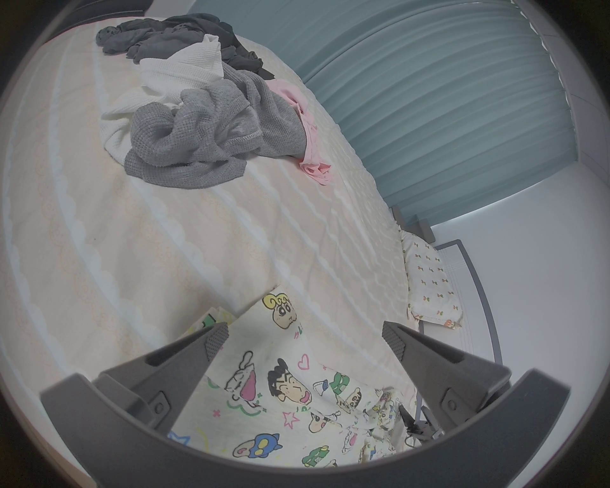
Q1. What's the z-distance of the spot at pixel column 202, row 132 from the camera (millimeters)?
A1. 130 mm or so.

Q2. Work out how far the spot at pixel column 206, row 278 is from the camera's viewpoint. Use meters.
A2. That's 0.143 m.

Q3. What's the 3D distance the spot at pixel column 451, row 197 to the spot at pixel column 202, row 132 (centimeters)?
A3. Around 179.8 cm.

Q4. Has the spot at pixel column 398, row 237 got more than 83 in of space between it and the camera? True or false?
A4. False.

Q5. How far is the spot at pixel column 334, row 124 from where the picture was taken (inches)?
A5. Its depth is about 32.8 in.

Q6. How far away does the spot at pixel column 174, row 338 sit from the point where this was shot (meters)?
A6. Roughly 0.105 m from the viewpoint.

